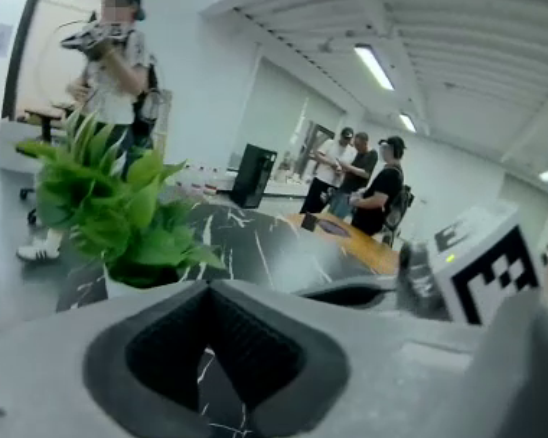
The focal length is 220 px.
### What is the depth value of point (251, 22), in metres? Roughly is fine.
2.6

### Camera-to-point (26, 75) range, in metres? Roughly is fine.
1.1

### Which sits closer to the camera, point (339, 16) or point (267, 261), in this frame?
point (267, 261)

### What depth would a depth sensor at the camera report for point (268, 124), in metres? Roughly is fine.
3.9

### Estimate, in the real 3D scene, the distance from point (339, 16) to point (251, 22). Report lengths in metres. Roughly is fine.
1.4

